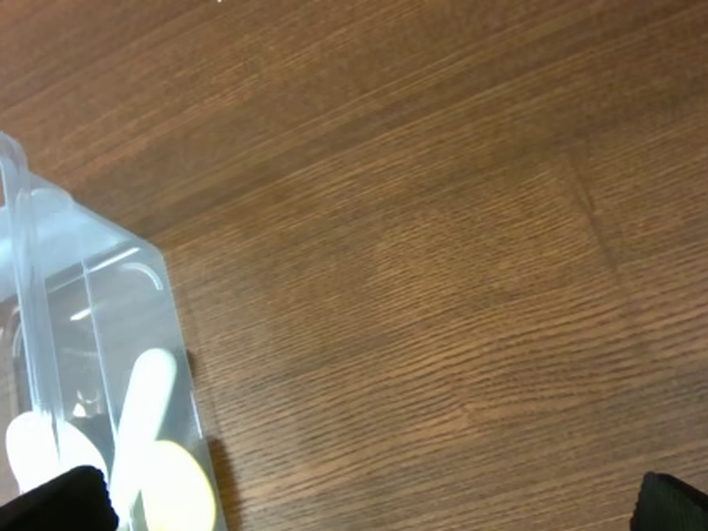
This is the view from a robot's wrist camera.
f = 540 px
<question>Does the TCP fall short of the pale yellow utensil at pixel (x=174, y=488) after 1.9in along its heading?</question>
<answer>yes</answer>
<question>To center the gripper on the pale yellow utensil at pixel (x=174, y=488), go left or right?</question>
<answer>left</answer>
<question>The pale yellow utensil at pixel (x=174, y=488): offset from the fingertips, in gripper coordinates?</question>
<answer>3.4in left / 4.0in down / 4.2in forward</answer>
